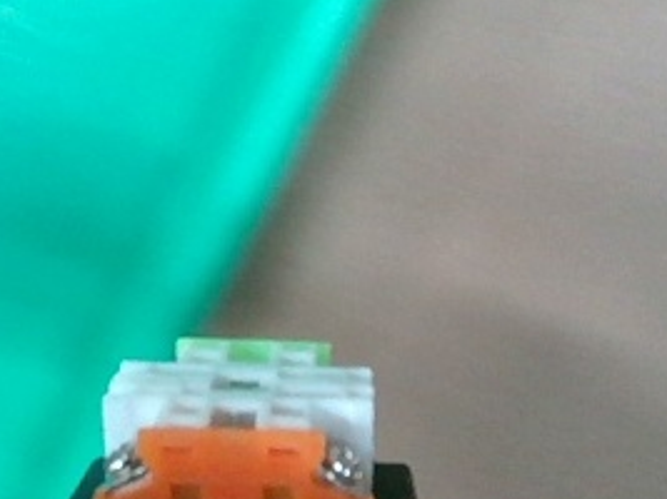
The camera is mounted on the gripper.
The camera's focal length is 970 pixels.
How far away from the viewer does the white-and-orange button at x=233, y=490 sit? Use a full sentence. From where the picture was taken, the white-and-orange button at x=233, y=490 is about 0.127 metres away.
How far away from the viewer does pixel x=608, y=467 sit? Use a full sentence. From where the picture was taken, pixel x=608, y=467 is about 0.259 metres away.
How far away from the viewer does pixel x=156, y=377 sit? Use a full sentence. From where the picture was taken, pixel x=156, y=377 is about 0.143 metres away.
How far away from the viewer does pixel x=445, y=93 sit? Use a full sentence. From where the picture was taken, pixel x=445, y=93 is about 0.235 metres away.
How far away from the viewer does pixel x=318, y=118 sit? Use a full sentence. From where the picture was taken, pixel x=318, y=118 is about 0.239 metres away.
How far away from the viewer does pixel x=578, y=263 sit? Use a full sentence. From where the picture was taken, pixel x=578, y=263 is about 0.244 metres away.
